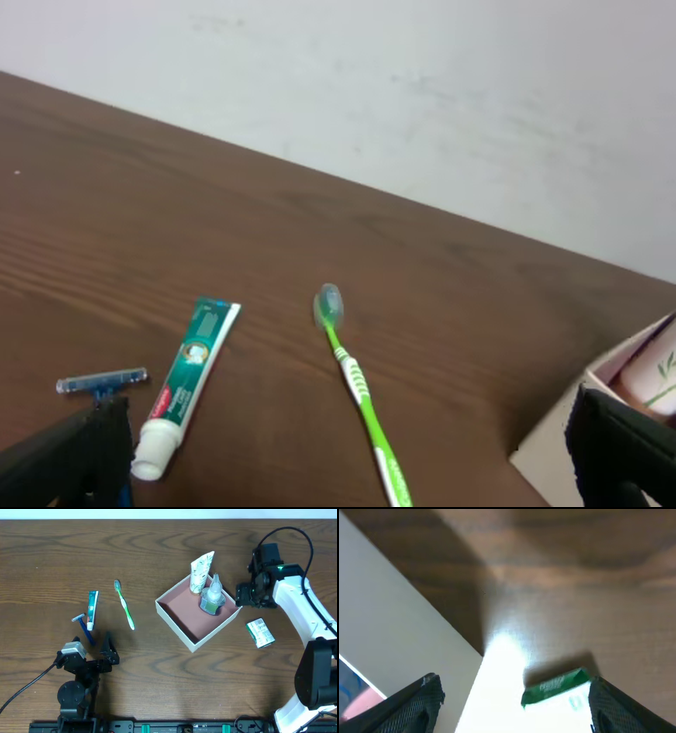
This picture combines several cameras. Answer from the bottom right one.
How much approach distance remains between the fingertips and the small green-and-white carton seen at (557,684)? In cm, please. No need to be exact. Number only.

6

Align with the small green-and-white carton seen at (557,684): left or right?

right

